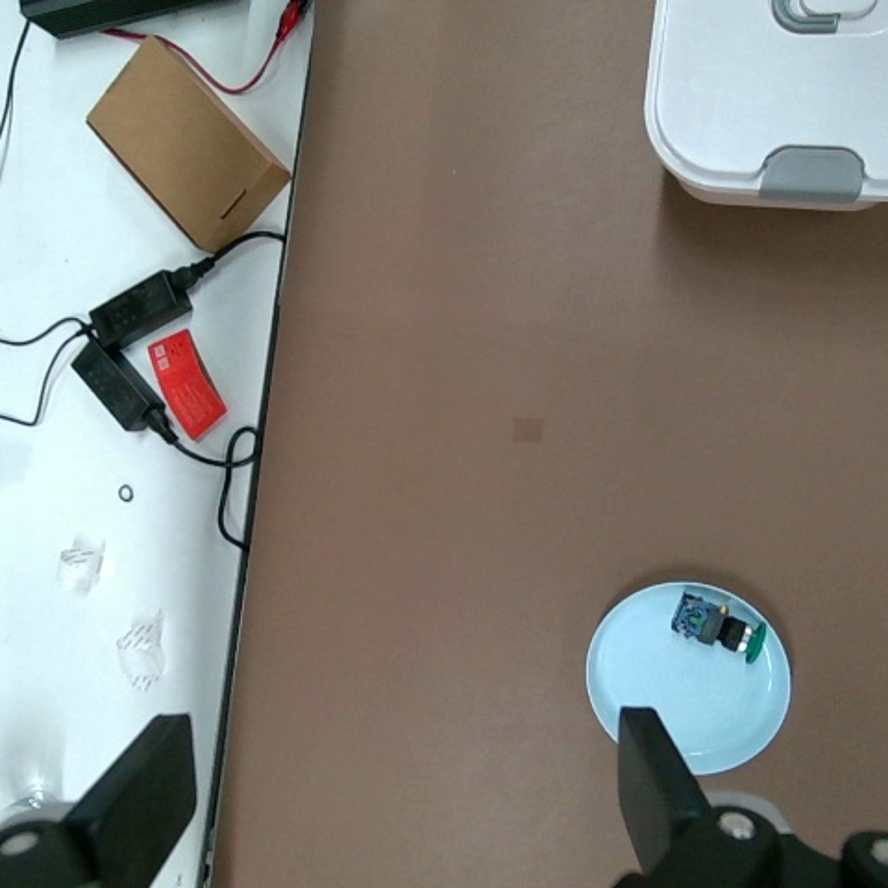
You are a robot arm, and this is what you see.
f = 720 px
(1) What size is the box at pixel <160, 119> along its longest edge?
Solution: 190 mm
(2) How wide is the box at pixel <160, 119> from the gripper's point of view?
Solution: 117 mm
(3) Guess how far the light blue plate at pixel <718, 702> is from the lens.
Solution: 675 mm
